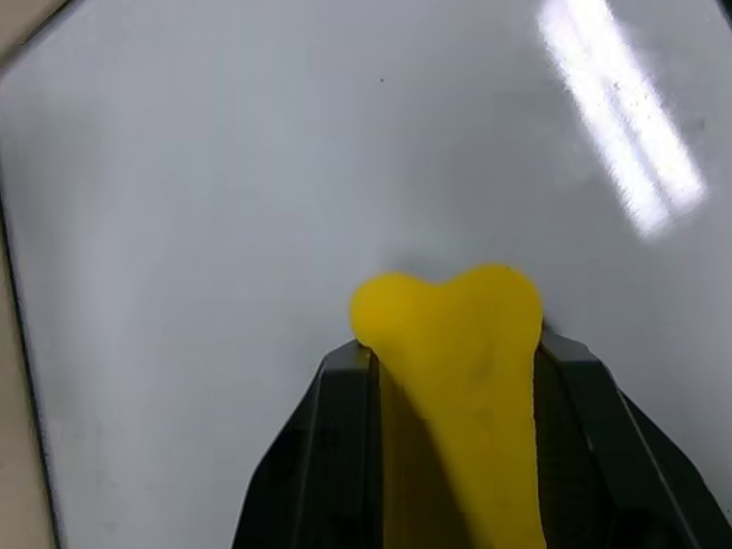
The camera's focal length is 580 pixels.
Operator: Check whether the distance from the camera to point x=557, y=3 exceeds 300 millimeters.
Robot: No
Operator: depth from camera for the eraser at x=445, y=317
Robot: The depth is 8.9 centimeters.
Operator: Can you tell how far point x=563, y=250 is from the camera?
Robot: Point x=563, y=250 sits about 10.5 centimeters away.
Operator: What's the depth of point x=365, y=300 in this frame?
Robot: Looks like 9.2 centimeters.
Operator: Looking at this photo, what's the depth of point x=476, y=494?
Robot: It's about 8.4 centimeters away.
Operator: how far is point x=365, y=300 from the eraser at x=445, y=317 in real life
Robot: I'd say 1.3 centimeters.
